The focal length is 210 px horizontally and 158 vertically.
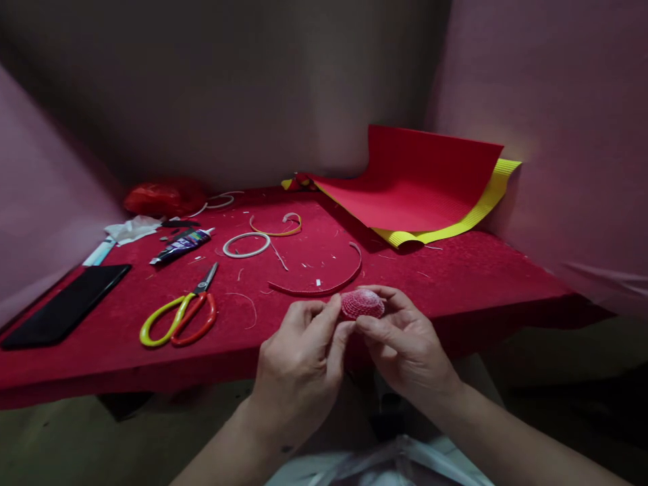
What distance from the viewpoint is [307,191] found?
1.965 feet

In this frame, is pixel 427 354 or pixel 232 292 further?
pixel 232 292

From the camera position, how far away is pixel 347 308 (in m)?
0.196

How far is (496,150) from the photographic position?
306mm

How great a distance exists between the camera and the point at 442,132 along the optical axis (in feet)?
1.460

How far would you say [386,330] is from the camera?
0.586 ft

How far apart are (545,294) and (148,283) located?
586mm

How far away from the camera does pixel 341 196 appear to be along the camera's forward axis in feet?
1.783

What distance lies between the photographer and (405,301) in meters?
0.217

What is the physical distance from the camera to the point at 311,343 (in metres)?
0.155

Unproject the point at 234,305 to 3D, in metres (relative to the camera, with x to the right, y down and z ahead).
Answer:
(-0.124, 0.117, 0.305)

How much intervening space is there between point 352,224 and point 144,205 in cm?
46.0

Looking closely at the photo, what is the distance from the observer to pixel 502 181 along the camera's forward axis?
32.5 centimetres

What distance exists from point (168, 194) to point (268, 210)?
228 millimetres

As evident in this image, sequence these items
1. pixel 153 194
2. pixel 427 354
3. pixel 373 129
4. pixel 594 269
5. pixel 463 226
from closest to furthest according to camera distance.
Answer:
pixel 427 354 → pixel 594 269 → pixel 463 226 → pixel 153 194 → pixel 373 129

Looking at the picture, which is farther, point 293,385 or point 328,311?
point 328,311

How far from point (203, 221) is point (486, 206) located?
582 mm

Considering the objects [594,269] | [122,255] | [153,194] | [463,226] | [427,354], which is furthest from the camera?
[153,194]

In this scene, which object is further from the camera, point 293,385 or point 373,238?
point 373,238

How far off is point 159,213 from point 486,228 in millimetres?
708

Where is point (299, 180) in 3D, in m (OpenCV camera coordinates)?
(-0.071, -0.243, 0.625)

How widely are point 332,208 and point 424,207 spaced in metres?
0.206

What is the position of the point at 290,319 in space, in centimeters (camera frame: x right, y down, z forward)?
(-2.8, 8.5, 17.9)
